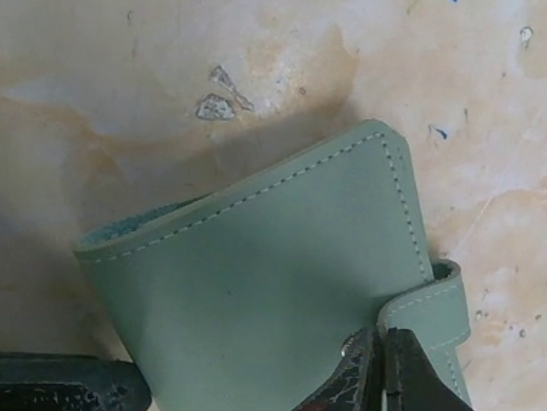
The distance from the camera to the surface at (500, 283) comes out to 184 mm.
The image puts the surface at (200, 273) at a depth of 139 mm.
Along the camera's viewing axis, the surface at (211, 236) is 136 mm out.
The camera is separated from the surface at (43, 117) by 137 mm.
